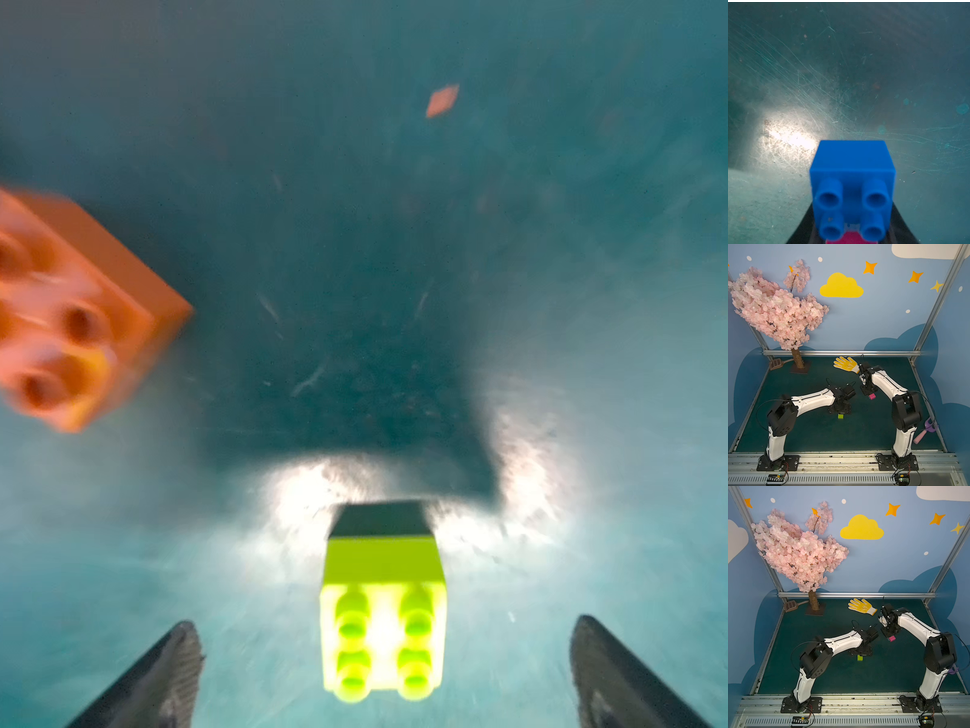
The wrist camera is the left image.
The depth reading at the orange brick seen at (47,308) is 8cm.
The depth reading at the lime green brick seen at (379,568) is 11cm.
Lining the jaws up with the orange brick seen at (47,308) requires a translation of 7cm left and 6cm up.
